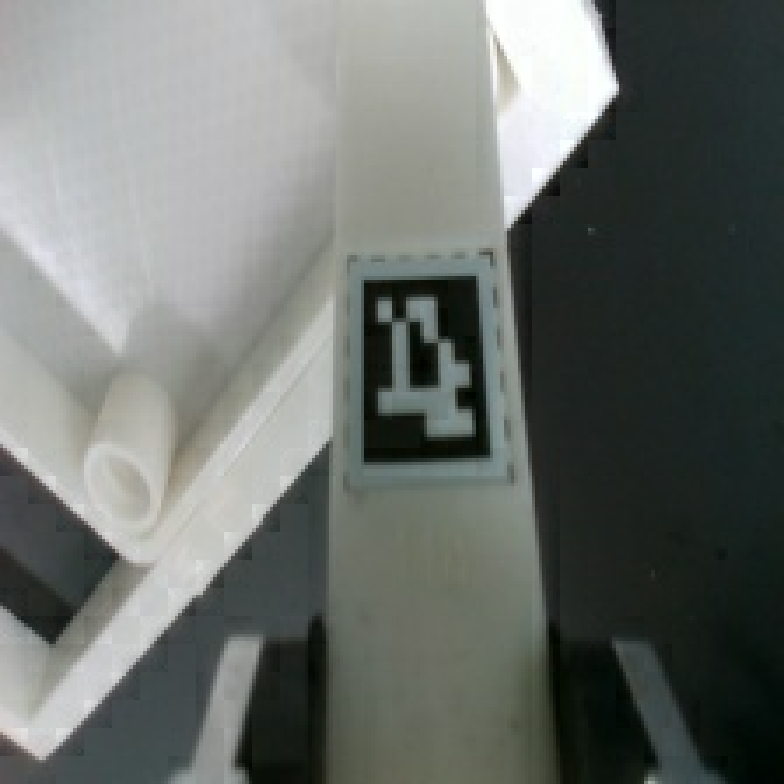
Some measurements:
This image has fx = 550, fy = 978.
The depth of the square tag is 9 cm.
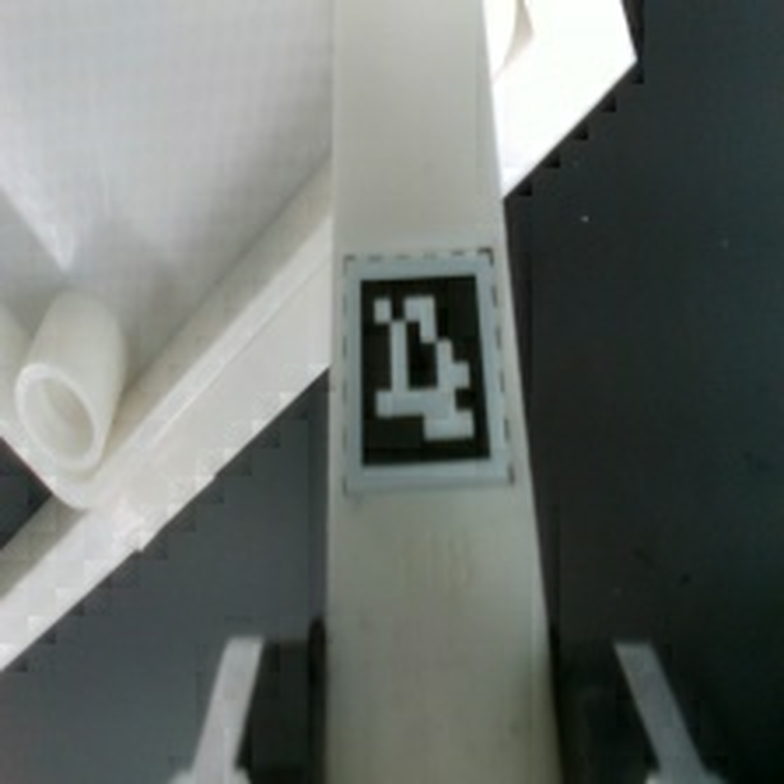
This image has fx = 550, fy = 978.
The depth of the square tag is 8 cm.
